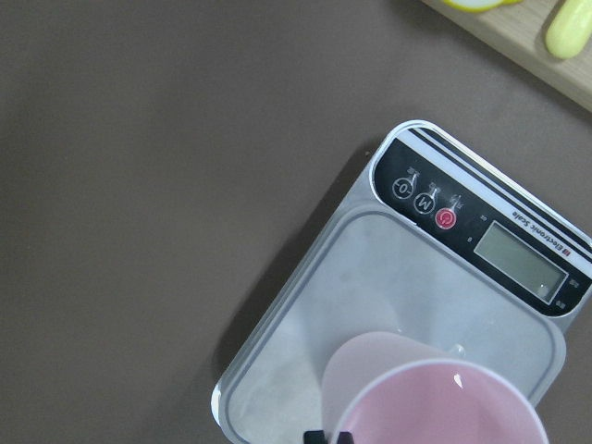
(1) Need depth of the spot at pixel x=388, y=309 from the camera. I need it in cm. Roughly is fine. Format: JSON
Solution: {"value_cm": 22}
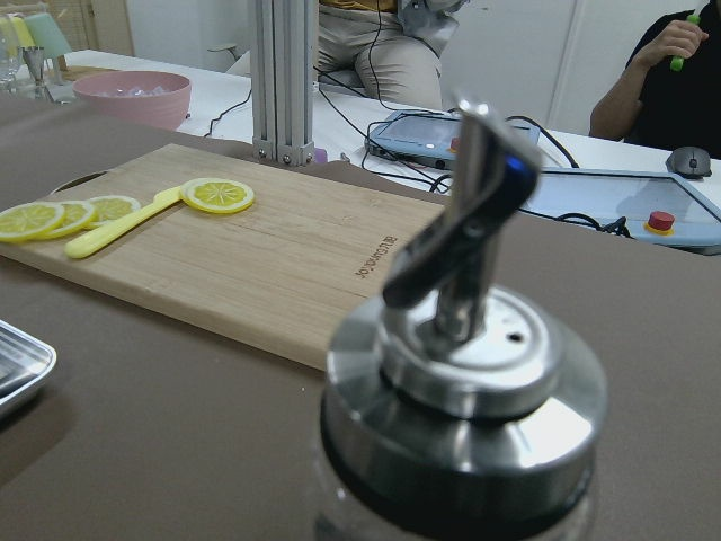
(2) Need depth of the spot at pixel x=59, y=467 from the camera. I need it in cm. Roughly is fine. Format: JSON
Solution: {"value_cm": 26}
